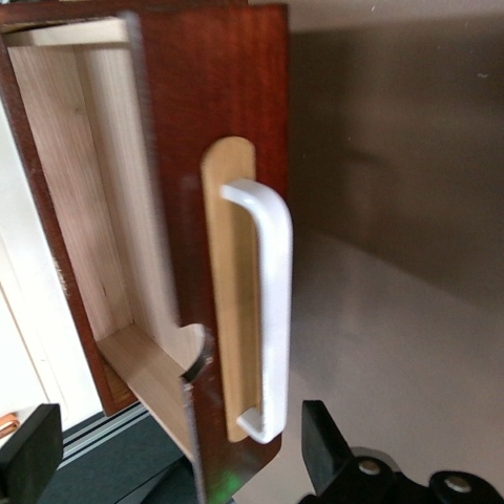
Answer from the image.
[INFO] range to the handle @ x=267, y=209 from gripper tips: 84 millimeters
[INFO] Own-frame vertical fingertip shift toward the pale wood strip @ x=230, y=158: up
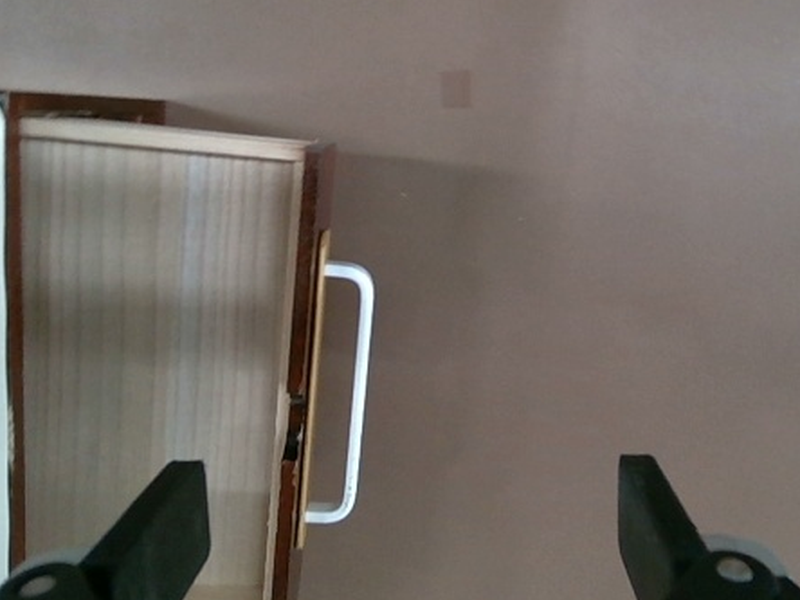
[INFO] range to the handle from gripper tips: 328 millimeters
